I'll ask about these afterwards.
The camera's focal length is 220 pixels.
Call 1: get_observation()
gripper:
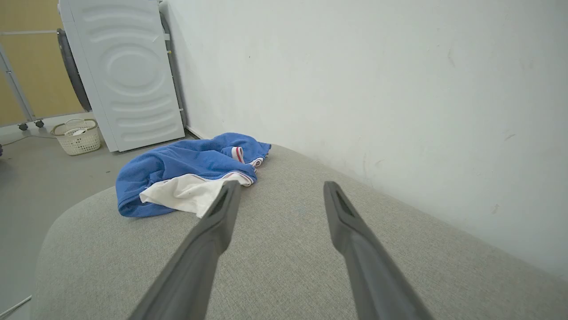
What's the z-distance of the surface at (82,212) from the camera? 0.364 m
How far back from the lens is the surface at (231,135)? 0.506 m
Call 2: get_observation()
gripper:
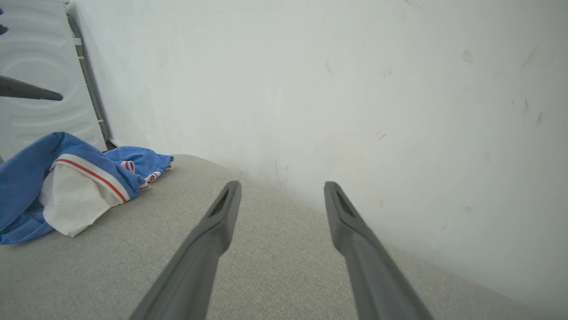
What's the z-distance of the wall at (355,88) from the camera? 0.369 m
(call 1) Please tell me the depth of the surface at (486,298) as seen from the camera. 0.212 m
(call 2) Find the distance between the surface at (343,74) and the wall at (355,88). 0.032 m
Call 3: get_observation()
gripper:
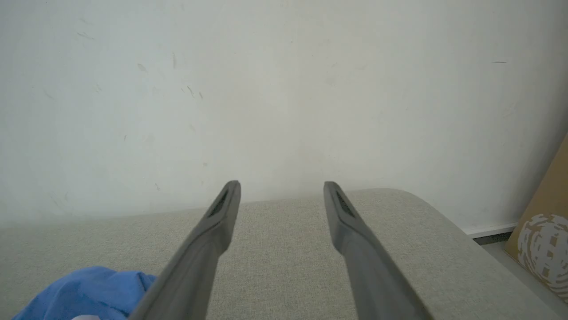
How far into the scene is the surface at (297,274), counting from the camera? 0.262 m
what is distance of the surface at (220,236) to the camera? 0.083 m
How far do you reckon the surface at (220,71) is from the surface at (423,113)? 0.434 m
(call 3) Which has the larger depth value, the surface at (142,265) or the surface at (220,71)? the surface at (220,71)
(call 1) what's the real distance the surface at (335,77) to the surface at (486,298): 0.481 m
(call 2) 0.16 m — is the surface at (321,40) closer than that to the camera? no
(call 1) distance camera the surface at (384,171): 0.512 m
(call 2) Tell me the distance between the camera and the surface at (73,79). 1.153 m
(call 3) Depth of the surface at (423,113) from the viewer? 0.471 m
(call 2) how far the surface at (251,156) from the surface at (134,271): 0.400 m
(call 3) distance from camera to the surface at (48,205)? 0.514 m
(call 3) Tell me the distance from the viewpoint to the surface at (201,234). 0.078 m
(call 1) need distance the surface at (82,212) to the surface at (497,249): 0.645 m
